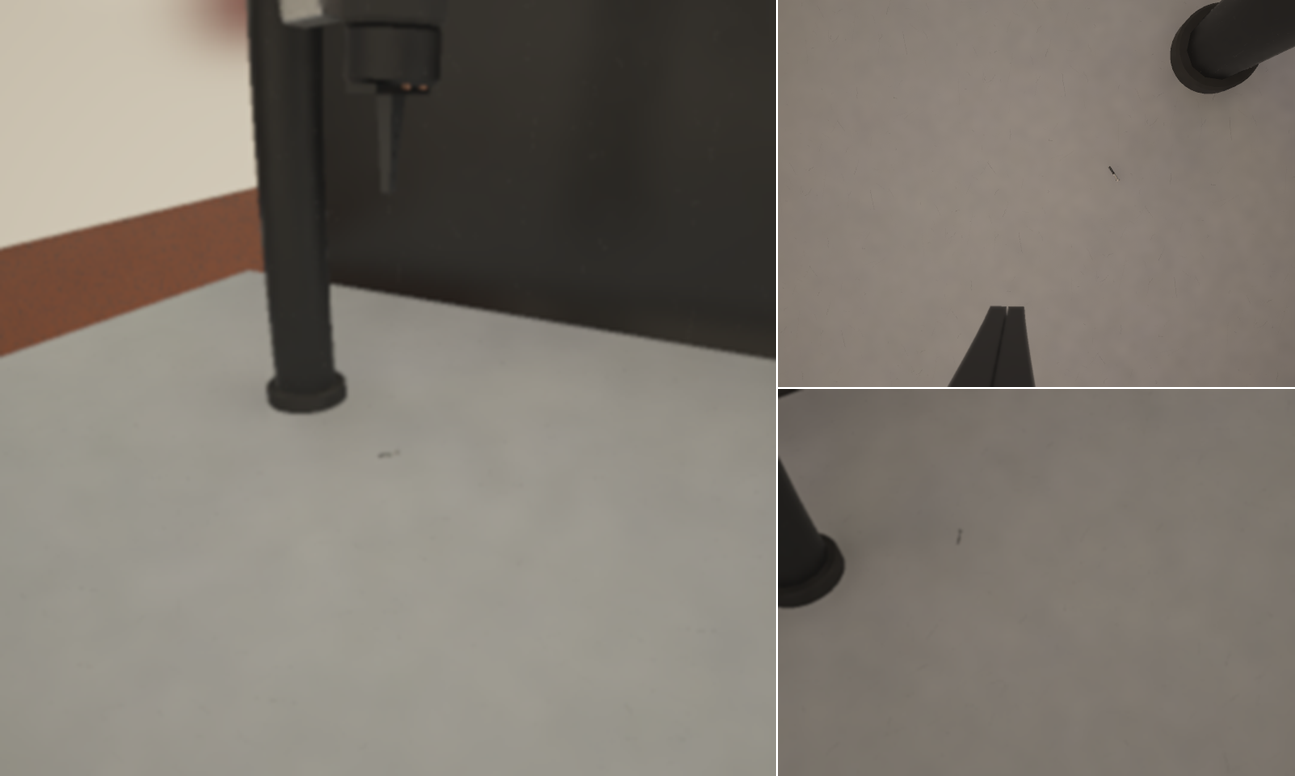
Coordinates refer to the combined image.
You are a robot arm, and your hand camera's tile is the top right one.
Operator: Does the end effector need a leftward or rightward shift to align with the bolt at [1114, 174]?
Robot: Right.
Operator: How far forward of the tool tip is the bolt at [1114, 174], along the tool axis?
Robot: That'd be 256 millimetres.
